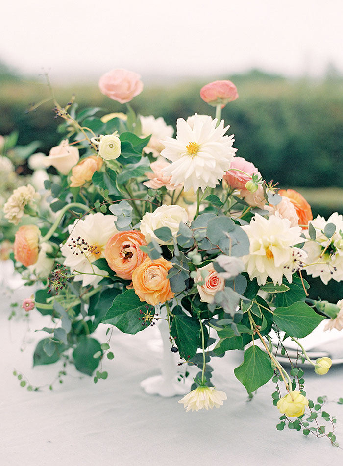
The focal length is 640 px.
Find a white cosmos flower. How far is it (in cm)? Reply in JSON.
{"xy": [199, 153], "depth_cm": 90.3}
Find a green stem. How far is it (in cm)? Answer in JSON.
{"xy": [203, 351], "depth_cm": 94.5}
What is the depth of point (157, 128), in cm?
120.7
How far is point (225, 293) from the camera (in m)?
0.838
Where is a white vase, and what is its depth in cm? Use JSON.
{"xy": [167, 367], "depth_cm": 113.1}
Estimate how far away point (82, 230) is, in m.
1.004
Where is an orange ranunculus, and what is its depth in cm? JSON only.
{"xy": [153, 281], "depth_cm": 89.6}
